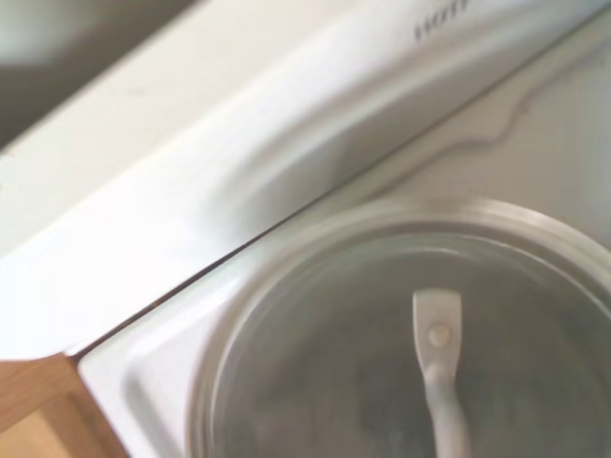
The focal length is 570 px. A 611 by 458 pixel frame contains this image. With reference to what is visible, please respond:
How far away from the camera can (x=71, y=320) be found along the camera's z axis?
273 millimetres

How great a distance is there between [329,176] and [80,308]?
13.3 centimetres

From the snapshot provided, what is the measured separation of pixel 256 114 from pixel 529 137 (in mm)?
156

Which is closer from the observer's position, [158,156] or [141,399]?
[158,156]

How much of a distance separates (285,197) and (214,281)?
6.7cm

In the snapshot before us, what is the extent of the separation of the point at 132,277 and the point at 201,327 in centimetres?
6.0

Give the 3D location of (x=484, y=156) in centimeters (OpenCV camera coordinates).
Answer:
(8.8, -3.9, 29.5)

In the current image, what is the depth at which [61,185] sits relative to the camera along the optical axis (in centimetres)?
20.3

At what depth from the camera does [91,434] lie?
1.034 feet

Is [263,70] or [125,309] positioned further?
[125,309]

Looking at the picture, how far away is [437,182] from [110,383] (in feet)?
0.686

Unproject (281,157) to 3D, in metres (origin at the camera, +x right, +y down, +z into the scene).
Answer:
(-0.014, -0.031, 0.241)

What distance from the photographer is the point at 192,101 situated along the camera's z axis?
0.655ft

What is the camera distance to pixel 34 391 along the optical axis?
326 mm

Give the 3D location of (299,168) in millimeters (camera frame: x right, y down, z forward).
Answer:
(-6, -29, 259)

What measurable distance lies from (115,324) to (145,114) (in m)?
0.145

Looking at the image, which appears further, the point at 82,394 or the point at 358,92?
the point at 82,394

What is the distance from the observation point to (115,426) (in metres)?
0.319

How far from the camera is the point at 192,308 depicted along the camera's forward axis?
31.2 centimetres

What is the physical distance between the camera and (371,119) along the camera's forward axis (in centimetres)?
25.4

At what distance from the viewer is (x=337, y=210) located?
0.302 meters
